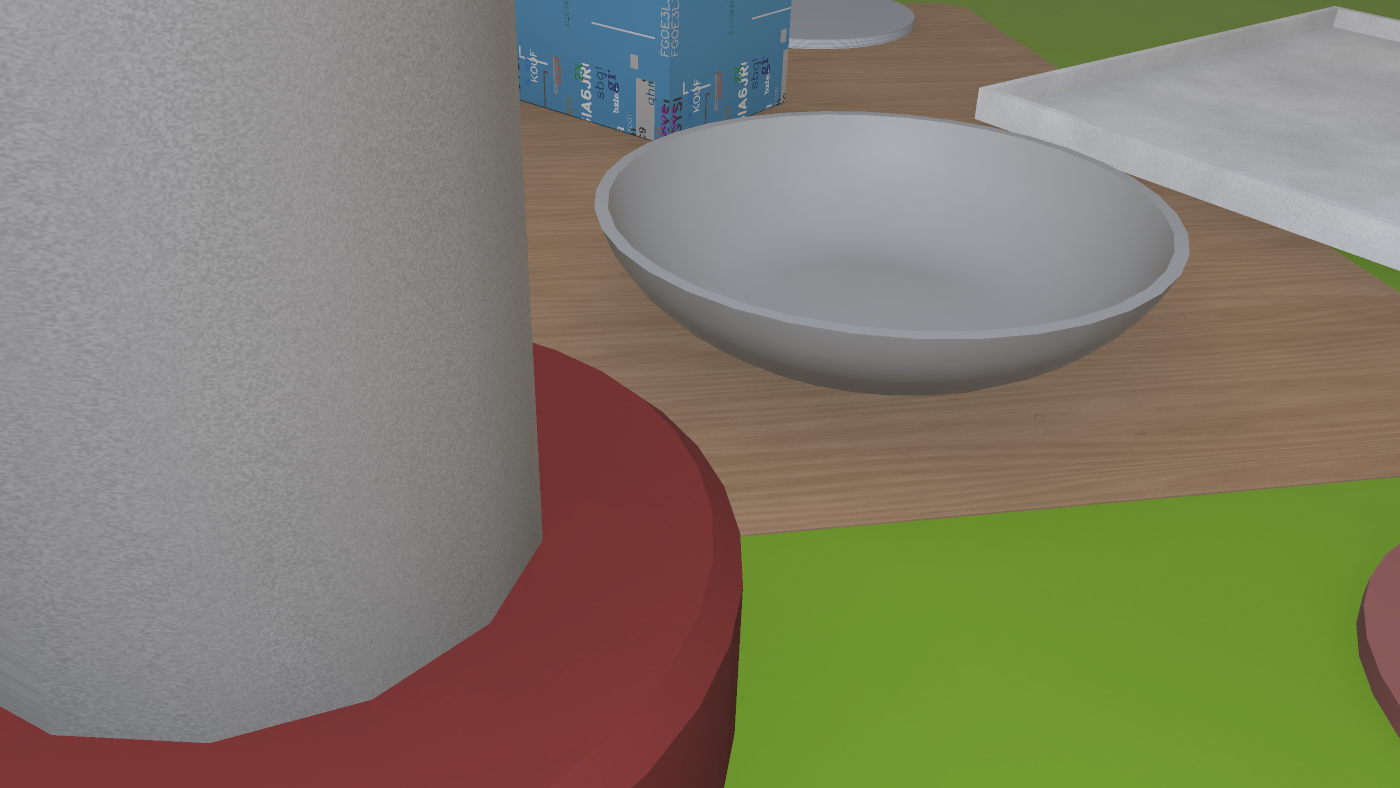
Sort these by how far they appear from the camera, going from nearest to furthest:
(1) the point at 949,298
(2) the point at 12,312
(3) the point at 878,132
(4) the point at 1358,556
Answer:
(2) the point at 12,312 < (4) the point at 1358,556 < (1) the point at 949,298 < (3) the point at 878,132

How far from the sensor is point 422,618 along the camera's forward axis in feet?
0.437

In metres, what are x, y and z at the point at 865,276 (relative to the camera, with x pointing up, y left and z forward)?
(0.029, -0.042, 0.301)

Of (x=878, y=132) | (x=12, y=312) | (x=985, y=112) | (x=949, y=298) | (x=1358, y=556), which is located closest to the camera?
(x=12, y=312)

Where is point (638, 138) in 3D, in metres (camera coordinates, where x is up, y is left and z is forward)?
(0.085, 0.020, 0.398)

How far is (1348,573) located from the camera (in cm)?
21.1

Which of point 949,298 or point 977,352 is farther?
point 949,298

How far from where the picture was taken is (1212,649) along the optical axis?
0.635 ft

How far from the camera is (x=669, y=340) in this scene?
0.278m

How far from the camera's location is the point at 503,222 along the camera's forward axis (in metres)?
0.127

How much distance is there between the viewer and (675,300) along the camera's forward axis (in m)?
0.236

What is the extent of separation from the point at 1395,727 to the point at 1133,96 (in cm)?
31.3

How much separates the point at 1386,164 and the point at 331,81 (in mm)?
383

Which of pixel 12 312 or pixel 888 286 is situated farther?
pixel 888 286

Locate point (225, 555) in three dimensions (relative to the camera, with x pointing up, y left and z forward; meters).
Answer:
(-0.016, 0.046, 0.116)

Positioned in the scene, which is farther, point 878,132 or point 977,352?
point 878,132

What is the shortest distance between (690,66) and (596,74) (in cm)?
3.4

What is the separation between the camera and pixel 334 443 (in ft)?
0.376

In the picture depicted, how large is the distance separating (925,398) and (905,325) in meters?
0.026

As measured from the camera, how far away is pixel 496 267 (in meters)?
0.128

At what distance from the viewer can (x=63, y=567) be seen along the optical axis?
4.49 inches

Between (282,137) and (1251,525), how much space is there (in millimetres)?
190

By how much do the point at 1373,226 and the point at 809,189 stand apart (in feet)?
0.502
